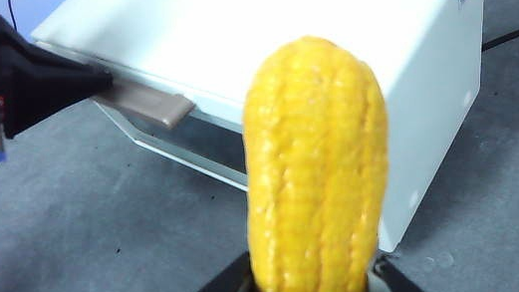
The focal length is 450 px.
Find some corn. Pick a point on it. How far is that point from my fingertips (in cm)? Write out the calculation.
Where the fingertips would meet: at (312, 262), depth ≈ 13.4 cm
Corn: at (315, 120), depth ≈ 10.4 cm
Forward = object depth - fingertip depth = 10.4 - 13.4 = -3.0 cm
Right of the fingertips ≈ 0.1 cm
Down from the fingertips ≈ -3.9 cm
Straight-line distance = sqrt(forward^2 + right^2 + down^2) = sqrt((-3.0)^2 + 0.1^2 + (-3.9)^2) = 4.9 cm
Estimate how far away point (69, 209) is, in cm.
57.6
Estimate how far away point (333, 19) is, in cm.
32.0
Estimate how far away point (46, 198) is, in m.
0.600
